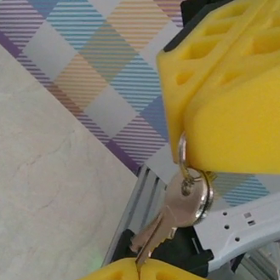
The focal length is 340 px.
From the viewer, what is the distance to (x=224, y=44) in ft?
0.29

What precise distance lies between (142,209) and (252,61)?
1.897ft

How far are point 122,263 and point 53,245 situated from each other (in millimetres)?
383

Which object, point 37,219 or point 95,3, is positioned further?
point 95,3

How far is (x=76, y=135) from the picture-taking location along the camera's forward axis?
0.63 meters

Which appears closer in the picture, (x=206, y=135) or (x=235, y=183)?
(x=206, y=135)

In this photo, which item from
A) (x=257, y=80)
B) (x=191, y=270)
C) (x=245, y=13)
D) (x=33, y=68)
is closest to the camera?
(x=257, y=80)

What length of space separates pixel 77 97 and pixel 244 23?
64.8 cm

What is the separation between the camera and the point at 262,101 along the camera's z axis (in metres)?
0.07

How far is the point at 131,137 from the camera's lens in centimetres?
73.1

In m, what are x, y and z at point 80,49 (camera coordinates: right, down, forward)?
(-0.119, -0.180, 0.674)

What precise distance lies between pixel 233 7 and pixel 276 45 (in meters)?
0.03

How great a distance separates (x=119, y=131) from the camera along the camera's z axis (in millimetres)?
731

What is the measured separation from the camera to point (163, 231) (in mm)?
76

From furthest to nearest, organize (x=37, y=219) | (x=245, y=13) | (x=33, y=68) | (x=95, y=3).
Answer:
(x=33, y=68) → (x=95, y=3) → (x=37, y=219) → (x=245, y=13)

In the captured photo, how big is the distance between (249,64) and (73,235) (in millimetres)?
441

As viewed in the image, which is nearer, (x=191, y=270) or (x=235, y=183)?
(x=191, y=270)

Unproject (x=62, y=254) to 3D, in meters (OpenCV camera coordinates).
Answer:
(-0.103, 0.152, 0.436)

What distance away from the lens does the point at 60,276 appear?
414mm

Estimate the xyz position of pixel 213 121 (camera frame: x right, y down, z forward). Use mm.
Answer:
(15, -4, 70)

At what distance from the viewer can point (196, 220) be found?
0.07 m

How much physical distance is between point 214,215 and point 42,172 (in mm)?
261

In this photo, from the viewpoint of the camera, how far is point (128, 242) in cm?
53.7
